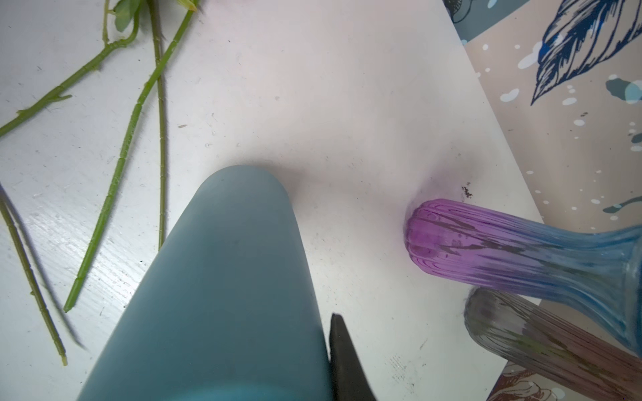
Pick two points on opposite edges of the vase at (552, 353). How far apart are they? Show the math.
True span ≈ 7.9 cm
Edge pixels: (542, 375), (568, 322)
Span in pixels = √((568 - 542)² + (375 - 322)²) = 59 px
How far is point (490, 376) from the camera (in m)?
0.441
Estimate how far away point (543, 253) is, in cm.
20.6
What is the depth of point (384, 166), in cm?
33.1
